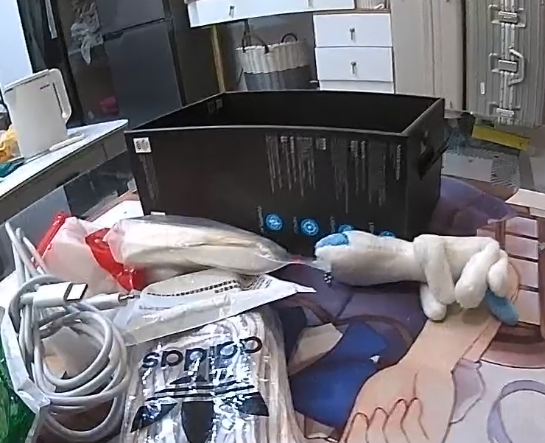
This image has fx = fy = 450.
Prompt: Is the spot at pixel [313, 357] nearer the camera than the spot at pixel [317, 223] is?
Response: yes

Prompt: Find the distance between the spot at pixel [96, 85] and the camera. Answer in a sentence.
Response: Seen from the camera, the spot at pixel [96, 85] lies at a depth of 2668 mm.

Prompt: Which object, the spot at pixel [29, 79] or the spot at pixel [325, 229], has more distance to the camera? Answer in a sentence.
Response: In terms of distance to the camera, between the spot at pixel [29, 79] and the spot at pixel [325, 229] the larger belongs to the spot at pixel [29, 79].

